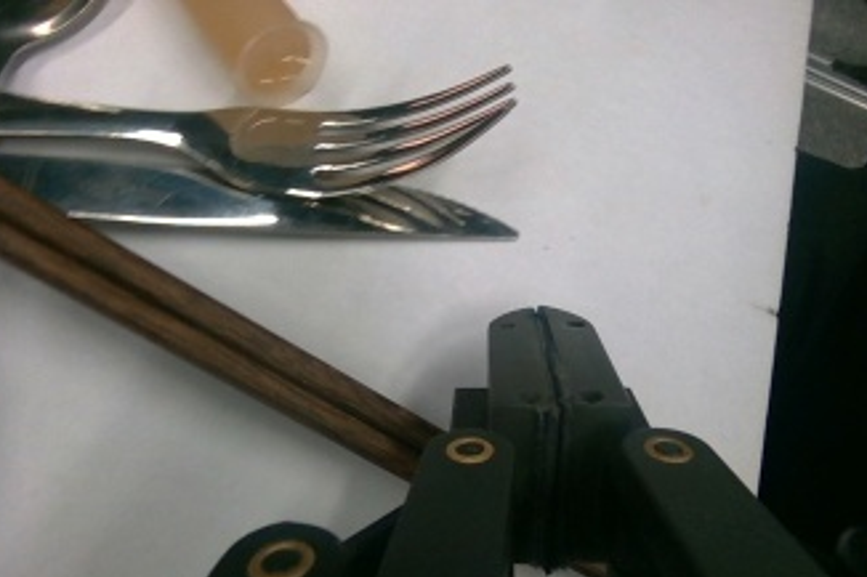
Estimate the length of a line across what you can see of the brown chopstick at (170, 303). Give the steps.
Actual size ≈ 1.1 cm
Edge pixels: (152, 337), (181, 283)
Size in the image = sqrt((181 - 152)^2 + (337 - 283)^2) = 61 px
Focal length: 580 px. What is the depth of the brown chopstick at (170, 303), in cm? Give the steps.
Distance = focal length * actual size / size in the image = 580 * 1.1 / 61 = 10.5 cm
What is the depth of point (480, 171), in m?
0.133
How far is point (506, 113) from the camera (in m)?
0.138
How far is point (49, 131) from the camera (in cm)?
11.0
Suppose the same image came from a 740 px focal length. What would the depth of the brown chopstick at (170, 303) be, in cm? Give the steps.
Distance = focal length * actual size / size in the image = 740 * 1.1 / 61 = 13.3 cm
